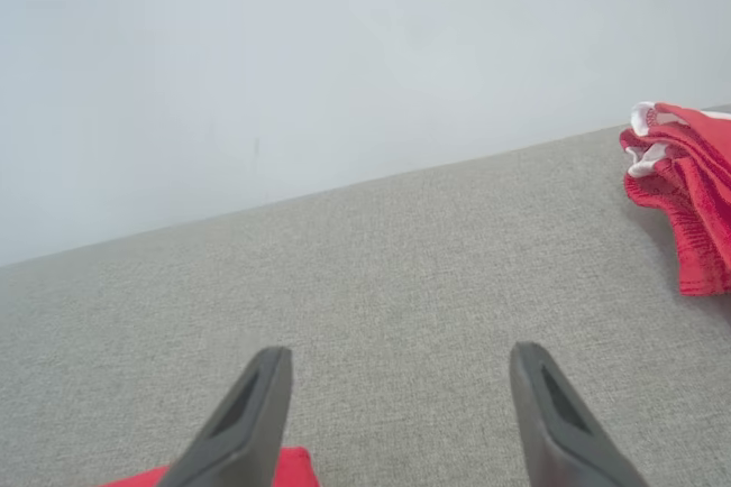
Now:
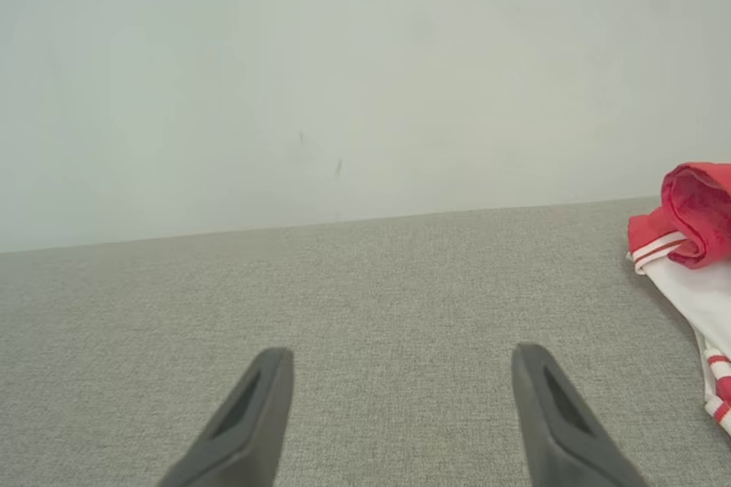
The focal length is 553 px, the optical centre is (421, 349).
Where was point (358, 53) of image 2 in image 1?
[249, 16]
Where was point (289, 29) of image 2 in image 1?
[169, 0]
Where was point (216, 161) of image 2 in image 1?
[120, 153]
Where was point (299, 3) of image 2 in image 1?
out of view
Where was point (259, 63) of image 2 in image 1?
[145, 41]
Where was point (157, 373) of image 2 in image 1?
[62, 410]
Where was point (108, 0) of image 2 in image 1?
out of view
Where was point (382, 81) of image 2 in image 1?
[280, 43]
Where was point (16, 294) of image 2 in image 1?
out of view
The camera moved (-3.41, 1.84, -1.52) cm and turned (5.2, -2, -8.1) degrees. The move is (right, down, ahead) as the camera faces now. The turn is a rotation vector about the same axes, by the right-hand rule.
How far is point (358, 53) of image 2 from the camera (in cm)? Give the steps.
Same point in image 1: (249, 16)
Lens distortion: small
With the camera's turn undone = (249, 16) rotated by (-5.2, 2, 8.1) degrees = (320, 65)
Disparity in x = 320 - 358 = -38 px
Pixels from centre = 320 - 421 = -101 px
Depth = (focal length · move right - pixels from centre · move ahead) / disparity = (553 · (-3.41) - (-101) · (-1.52)) / (-38) = (-1885.73 - 153.52) / (-38) = -2039.25 / (-38) = 53.7 cm
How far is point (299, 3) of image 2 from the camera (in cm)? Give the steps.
Same point in image 1: out of view, so can't triangulate
Depth ≈ 51.2 cm
